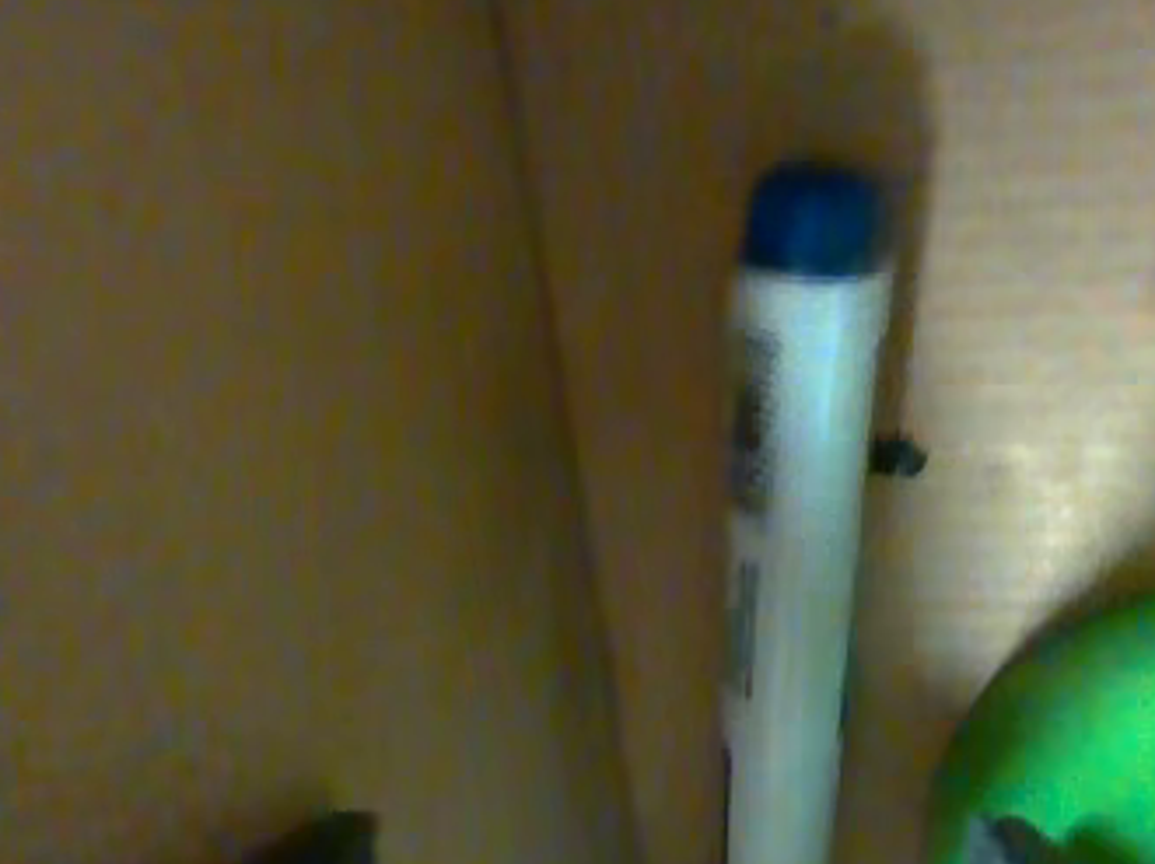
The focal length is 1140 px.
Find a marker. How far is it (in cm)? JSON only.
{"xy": [810, 278], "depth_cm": 10.8}
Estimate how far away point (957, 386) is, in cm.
12.7
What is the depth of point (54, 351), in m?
0.064
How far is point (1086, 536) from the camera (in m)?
0.130
